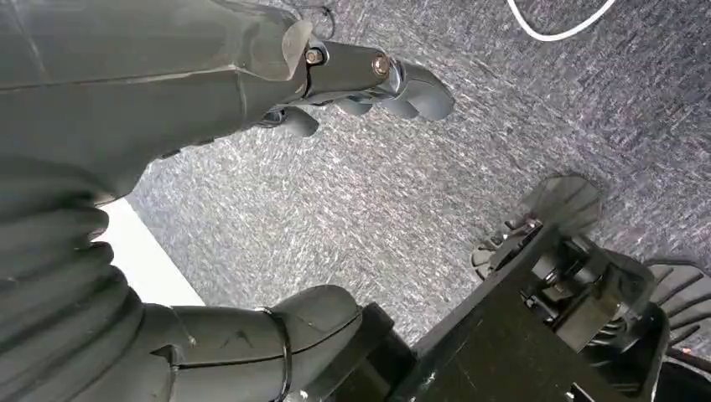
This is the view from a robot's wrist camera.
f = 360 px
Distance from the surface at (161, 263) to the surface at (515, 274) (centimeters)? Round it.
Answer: About 142cm
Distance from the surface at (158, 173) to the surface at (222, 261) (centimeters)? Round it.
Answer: About 41cm
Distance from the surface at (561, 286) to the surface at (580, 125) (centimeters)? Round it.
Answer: About 42cm
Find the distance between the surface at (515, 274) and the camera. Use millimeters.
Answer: About 194mm
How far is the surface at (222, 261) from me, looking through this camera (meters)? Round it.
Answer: About 1.14m
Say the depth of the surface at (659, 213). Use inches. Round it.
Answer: About 20in
